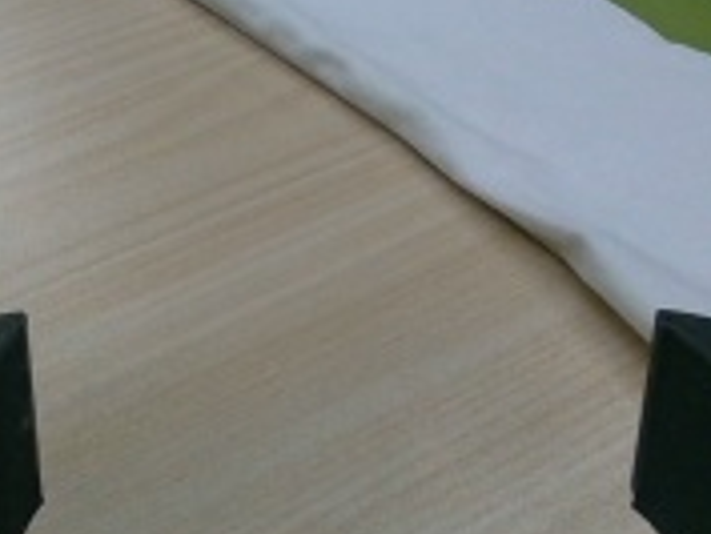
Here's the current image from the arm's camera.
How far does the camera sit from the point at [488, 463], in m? 0.139 m
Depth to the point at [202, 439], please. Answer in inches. 5.6 in
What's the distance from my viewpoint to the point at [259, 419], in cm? 14.4 cm
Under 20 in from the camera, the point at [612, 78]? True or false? true
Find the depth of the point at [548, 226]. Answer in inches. 6.8 in
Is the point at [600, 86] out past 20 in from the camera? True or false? false
